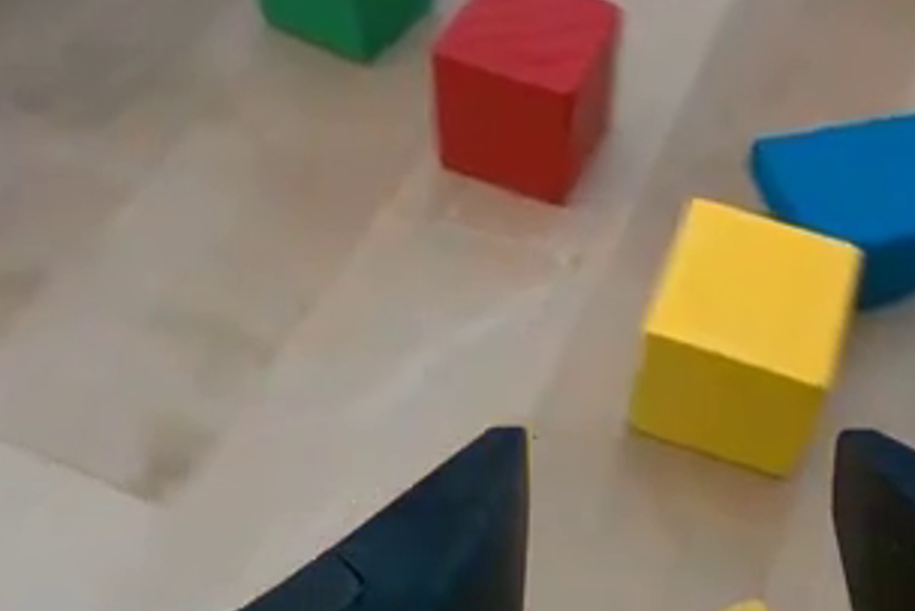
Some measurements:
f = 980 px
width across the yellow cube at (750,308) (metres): 0.03
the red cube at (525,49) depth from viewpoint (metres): 0.18
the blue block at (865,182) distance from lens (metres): 0.18
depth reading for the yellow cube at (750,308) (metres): 0.15
